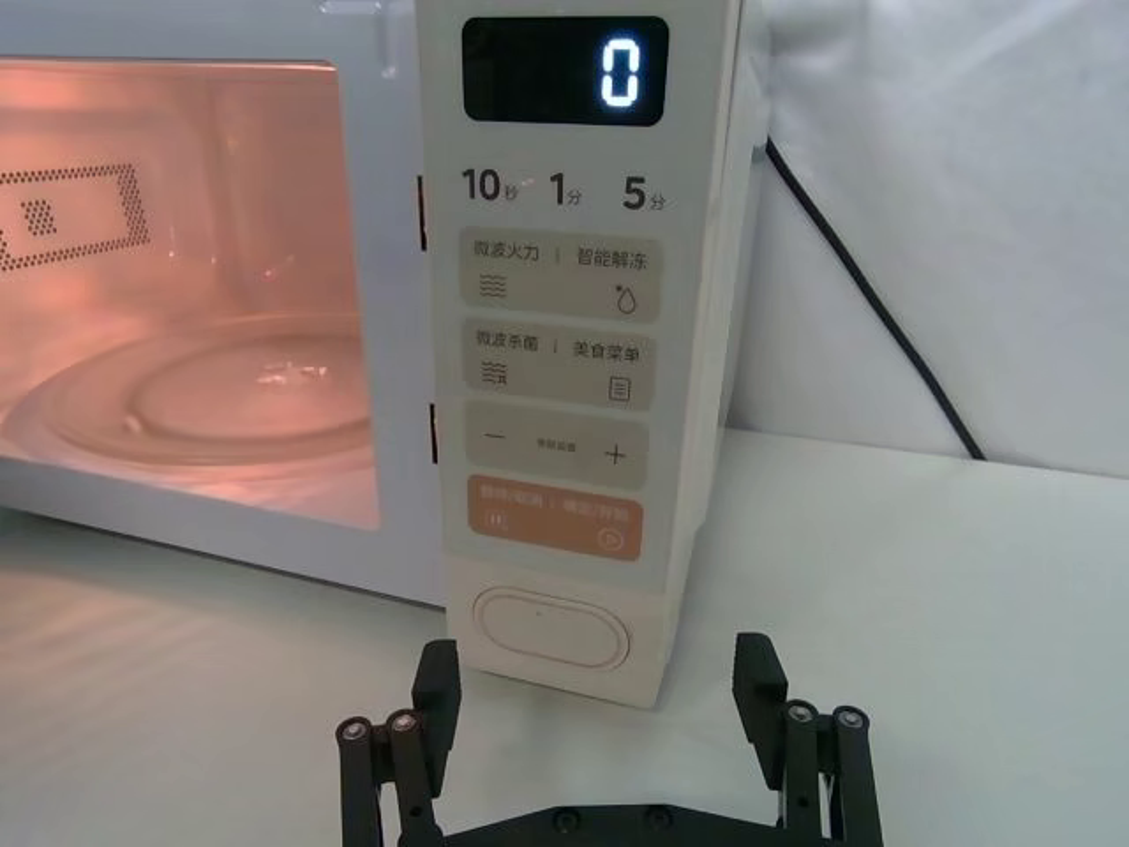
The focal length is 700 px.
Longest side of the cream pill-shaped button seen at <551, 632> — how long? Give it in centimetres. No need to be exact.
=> It measures roughly 6 centimetres.
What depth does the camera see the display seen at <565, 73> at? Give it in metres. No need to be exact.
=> 0.17 metres, roughly.
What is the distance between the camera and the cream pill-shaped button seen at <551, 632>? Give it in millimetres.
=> The camera is 247 millimetres from the cream pill-shaped button seen at <551, 632>.
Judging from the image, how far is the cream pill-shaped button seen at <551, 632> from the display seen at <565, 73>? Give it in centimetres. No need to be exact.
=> approx 18 centimetres
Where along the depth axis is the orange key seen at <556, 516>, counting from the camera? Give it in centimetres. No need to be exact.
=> About 23 centimetres from the camera.
